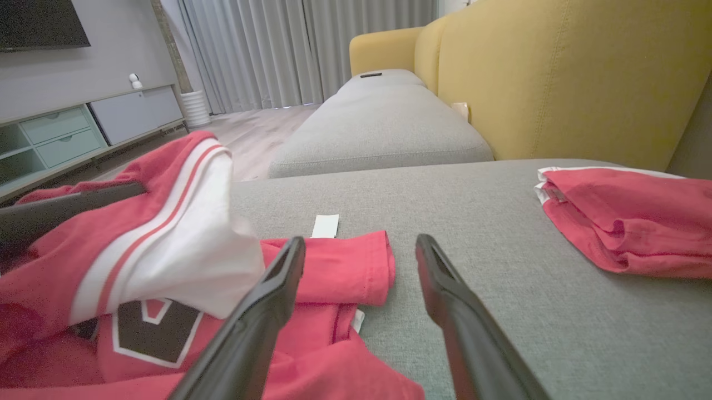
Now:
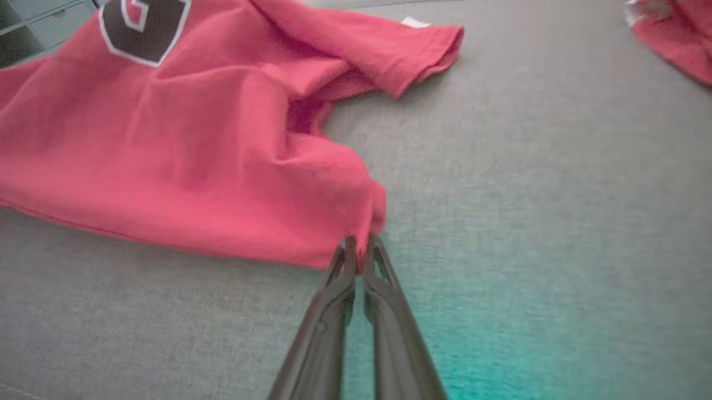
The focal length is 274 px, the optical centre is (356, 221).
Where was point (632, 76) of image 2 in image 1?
[544, 263]
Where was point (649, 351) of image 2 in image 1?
out of view
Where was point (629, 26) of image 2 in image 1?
[541, 204]
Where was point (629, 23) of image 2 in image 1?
[541, 201]
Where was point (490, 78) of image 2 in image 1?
hidden
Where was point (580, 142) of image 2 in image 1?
[508, 338]
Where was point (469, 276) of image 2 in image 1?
out of view
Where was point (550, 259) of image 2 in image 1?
out of view
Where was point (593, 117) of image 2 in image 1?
[516, 310]
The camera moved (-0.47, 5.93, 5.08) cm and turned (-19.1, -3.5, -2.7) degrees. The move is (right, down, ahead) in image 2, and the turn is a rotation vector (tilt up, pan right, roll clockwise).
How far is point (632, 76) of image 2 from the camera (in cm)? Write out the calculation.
Match in image 1: (544, 263)
Lens distortion: too large to triangulate
Estimated depth ≈ 16.0 cm
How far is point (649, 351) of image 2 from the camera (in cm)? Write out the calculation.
Match in image 1: out of view, so can't triangulate
Estimated depth ≈ 8.7 cm
